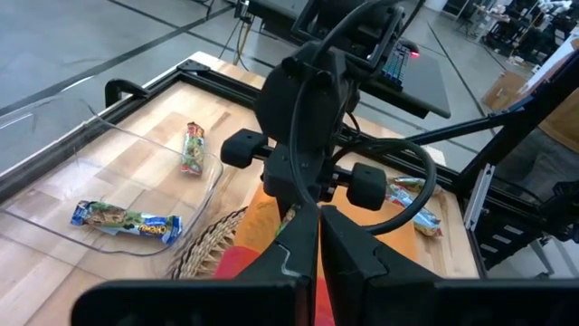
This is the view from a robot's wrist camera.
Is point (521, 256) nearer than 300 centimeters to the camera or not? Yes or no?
yes
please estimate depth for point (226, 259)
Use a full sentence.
Point (226, 259) appears at a camera distance of 33.4 centimeters.
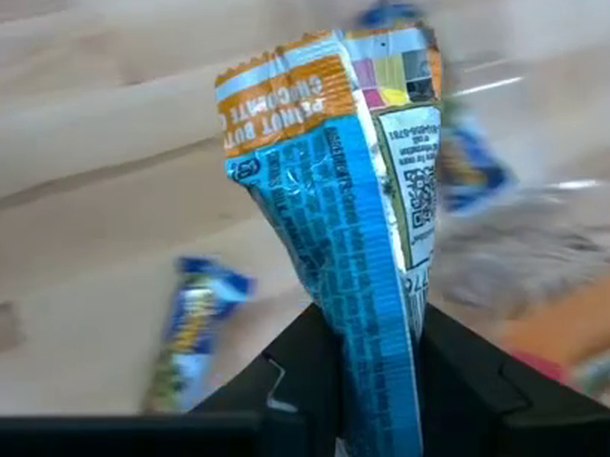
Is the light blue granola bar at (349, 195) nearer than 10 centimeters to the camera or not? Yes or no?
yes
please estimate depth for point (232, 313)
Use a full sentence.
Point (232, 313) appears at a camera distance of 26.9 centimeters.
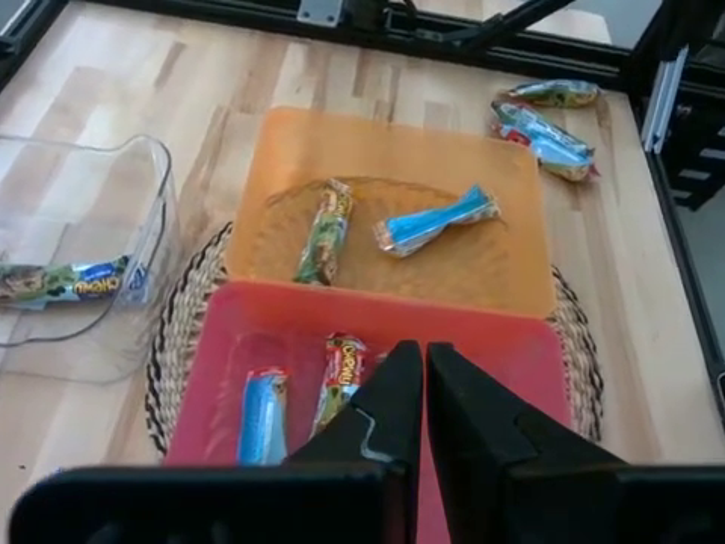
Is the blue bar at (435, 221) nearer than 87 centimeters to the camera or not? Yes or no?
yes
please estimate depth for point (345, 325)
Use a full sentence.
Point (345, 325) appears at a camera distance of 37.9 centimeters.
